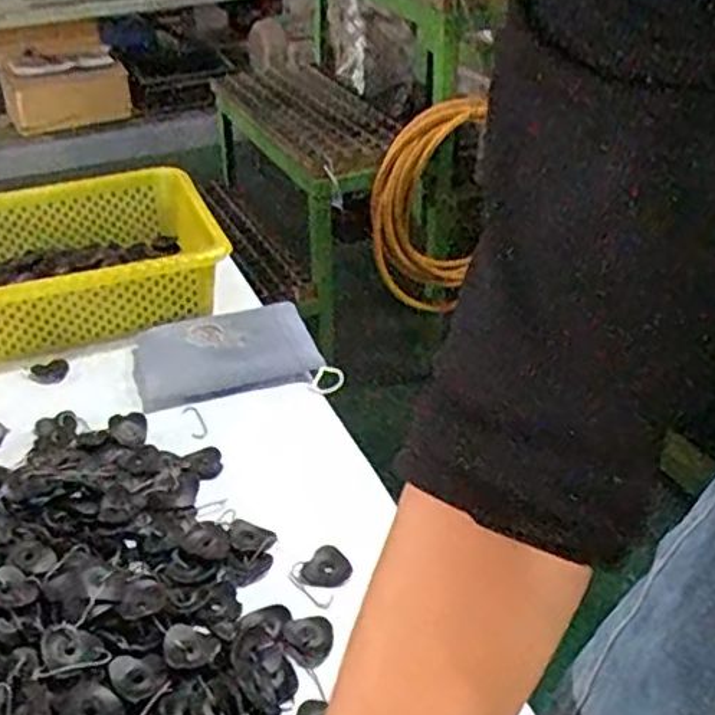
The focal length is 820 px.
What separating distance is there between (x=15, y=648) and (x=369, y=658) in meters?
0.287

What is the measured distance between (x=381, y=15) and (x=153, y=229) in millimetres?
1816

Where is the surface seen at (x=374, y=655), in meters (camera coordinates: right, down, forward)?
(0.006, 0.110, 0.297)

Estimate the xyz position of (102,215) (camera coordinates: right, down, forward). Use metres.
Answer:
(-0.318, -0.177, 1.023)

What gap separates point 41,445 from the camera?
691 millimetres

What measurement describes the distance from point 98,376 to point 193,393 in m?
0.109

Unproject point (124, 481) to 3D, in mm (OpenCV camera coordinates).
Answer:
(-189, 100, 649)

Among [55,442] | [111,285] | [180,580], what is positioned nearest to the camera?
[180,580]

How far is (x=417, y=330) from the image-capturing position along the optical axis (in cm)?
171.8

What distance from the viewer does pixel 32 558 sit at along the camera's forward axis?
1.823ft

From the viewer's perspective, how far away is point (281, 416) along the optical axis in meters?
0.759

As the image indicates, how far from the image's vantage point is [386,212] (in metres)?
1.619

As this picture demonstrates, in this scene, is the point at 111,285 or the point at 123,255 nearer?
the point at 111,285

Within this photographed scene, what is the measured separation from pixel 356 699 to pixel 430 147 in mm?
1385

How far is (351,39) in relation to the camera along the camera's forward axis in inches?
100.23

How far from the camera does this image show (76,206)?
100.8 cm

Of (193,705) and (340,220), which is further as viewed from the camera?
(340,220)

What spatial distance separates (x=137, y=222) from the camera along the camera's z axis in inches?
40.77

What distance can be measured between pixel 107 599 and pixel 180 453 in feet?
0.669

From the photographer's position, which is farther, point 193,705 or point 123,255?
point 123,255

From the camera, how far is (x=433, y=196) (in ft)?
5.494

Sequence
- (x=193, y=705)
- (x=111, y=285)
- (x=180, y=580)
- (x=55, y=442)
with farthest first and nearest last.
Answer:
1. (x=111, y=285)
2. (x=55, y=442)
3. (x=180, y=580)
4. (x=193, y=705)

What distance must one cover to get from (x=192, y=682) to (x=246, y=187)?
1839mm
